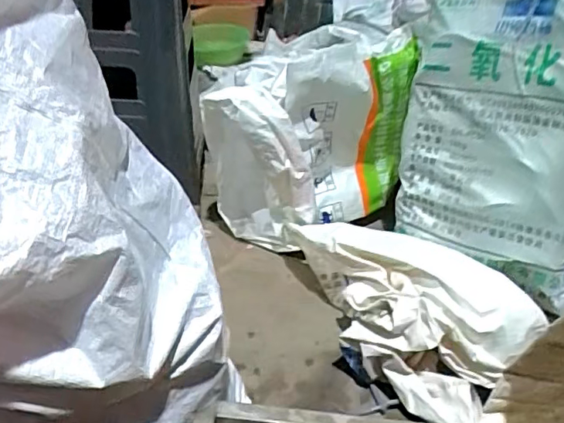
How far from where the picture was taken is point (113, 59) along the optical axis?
1188 mm

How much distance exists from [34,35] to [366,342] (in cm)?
66.9

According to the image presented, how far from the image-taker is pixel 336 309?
1.12 meters

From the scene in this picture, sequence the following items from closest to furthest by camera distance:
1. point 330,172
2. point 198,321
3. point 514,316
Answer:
point 198,321 < point 514,316 < point 330,172

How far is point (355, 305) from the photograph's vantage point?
0.97 metres

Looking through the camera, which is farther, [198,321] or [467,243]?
[467,243]

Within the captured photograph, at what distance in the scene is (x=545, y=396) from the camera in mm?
539

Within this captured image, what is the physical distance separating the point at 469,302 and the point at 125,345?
0.61 metres

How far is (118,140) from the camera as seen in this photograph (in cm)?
51.7

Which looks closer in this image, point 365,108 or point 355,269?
point 355,269

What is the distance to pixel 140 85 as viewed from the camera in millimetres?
1226

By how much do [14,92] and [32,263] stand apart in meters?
0.13

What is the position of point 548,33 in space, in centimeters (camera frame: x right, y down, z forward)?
(48.9, -32.6, 99.8)

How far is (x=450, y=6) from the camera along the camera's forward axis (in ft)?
3.51

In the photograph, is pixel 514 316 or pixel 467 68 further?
pixel 467 68

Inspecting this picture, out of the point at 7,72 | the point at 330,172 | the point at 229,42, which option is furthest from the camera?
the point at 229,42

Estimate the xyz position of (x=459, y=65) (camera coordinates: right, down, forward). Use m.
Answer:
(0.350, -0.289, 1.076)

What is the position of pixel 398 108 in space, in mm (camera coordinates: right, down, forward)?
(258, -229, 1211)

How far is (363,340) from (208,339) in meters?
0.40

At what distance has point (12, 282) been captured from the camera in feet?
1.21

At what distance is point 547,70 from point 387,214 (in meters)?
0.55

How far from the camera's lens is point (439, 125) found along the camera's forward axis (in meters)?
1.12

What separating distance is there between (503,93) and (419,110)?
18.3 cm
